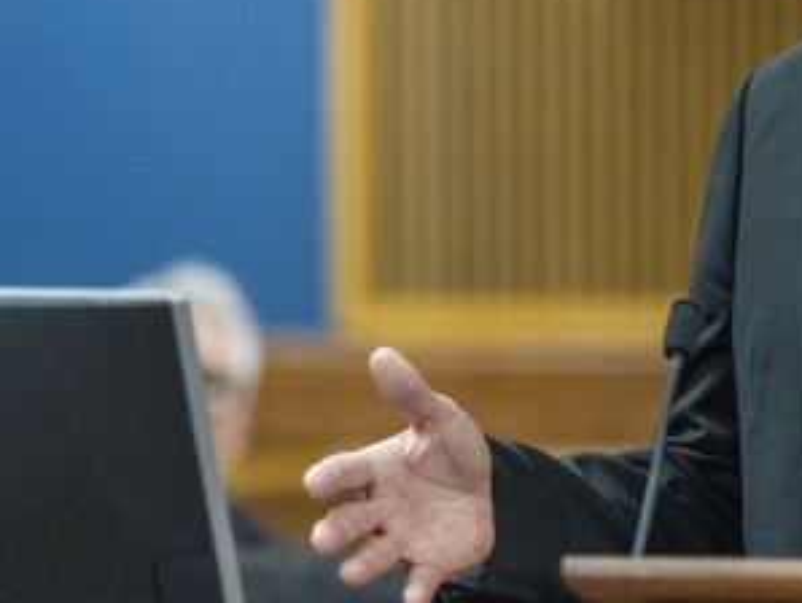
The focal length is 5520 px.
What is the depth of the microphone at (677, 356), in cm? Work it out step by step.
Opposite edges: (690, 300), (634, 556)
Physical size parallel to the image plane ~ 20.7 cm
Size in pixels = sqrt((690 - 634)**2 + (556 - 300)**2) = 262 px
Depth = focal length * physical size / size in pixels = 5520 * 20.7 / 262 = 436.1 cm
